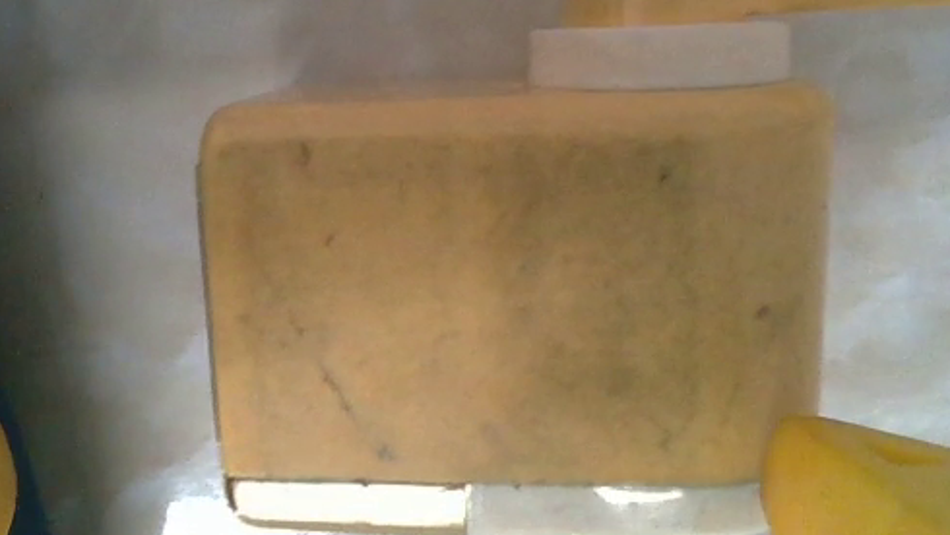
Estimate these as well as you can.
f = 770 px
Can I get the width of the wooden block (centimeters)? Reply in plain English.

The wooden block is approximately 5 centimetres in width.

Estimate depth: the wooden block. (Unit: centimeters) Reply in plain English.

Measured from the camera, the wooden block is 9 centimetres away.

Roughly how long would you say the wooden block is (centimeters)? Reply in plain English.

In the real world, the longest dimension of the wooden block is about 8 centimetres.

